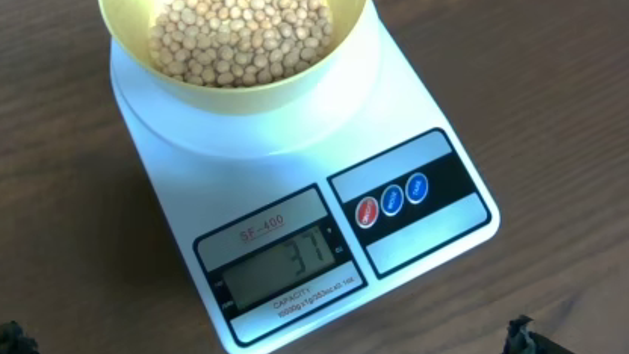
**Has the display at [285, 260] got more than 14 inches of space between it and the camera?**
Nope.

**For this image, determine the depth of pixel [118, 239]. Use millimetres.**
247

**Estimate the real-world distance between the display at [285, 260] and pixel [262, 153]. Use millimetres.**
52

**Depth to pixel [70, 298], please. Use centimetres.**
23

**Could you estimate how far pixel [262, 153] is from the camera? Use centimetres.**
23

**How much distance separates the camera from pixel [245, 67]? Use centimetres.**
23

